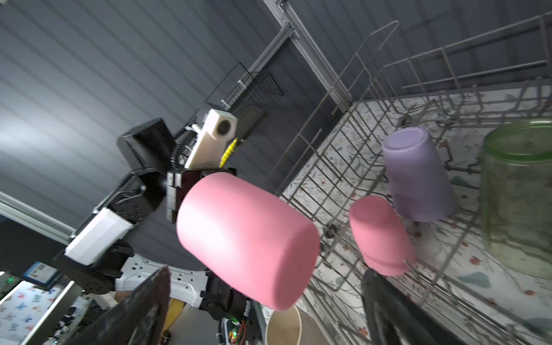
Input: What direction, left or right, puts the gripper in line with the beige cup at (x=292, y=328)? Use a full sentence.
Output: Horizontally, the beige cup at (x=292, y=328) is offset from the gripper to the right.
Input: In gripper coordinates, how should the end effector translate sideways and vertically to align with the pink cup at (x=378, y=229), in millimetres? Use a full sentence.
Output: The alignment correction needed for the pink cup at (x=378, y=229) in gripper coordinates is 153 millimetres right and 101 millimetres down.
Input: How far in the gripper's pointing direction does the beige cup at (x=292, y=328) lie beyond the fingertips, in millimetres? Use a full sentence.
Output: The forward offset of the beige cup at (x=292, y=328) from the gripper's fingertips along the tool axis is 138 millimetres.
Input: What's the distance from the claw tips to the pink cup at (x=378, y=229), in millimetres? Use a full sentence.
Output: From the fingertips, the distance to the pink cup at (x=378, y=229) comes to 233 millimetres.
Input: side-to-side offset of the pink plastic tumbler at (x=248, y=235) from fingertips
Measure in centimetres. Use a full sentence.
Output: Measured sideways from the fingers, the position of the pink plastic tumbler at (x=248, y=235) is 1.4 centimetres left.
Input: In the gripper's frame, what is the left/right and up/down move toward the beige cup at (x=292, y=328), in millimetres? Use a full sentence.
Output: Aligning the claw with the beige cup at (x=292, y=328) in the gripper frame takes 45 millimetres right and 325 millimetres down.
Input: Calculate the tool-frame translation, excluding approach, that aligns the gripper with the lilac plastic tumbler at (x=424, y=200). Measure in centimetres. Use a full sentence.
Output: In the gripper's own frame, pointing the fingers straight at the lilac plastic tumbler at (x=424, y=200) calls for a shift of 23.4 centimetres right and 8.1 centimetres down.
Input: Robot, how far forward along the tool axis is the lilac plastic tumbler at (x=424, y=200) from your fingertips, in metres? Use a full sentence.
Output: Ignoring sideways offset, the lilac plastic tumbler at (x=424, y=200) is ahead of the fingertips along the approach axis by 0.179 metres.
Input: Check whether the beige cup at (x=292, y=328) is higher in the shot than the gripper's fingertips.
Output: No.
